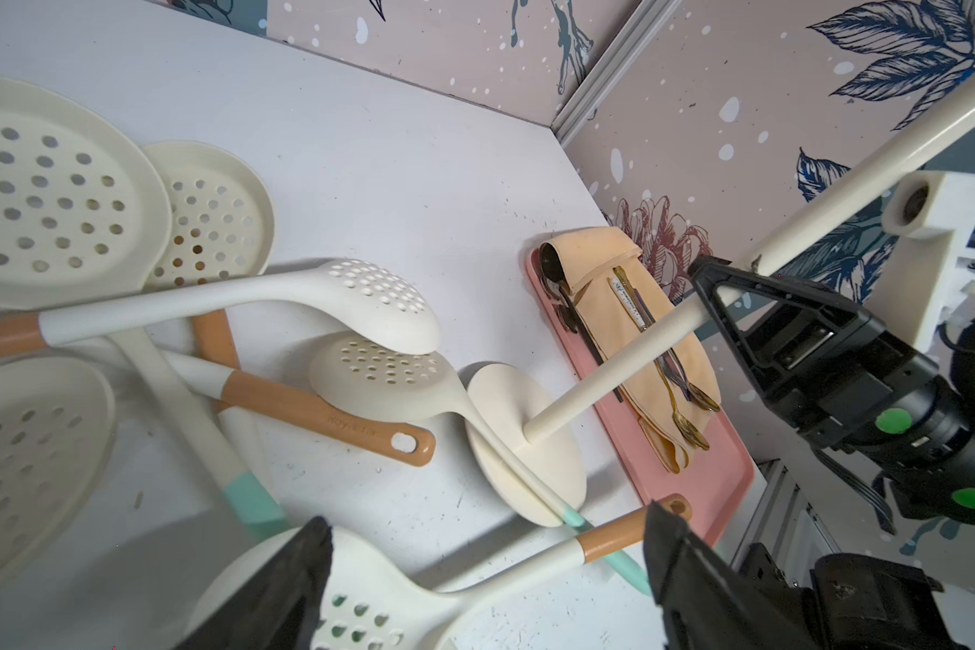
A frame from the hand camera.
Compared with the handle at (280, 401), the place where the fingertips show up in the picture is lower.
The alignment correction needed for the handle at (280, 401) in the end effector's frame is 11.9 cm to the left and 4.5 cm down.
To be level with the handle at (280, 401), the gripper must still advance 10.5 cm.
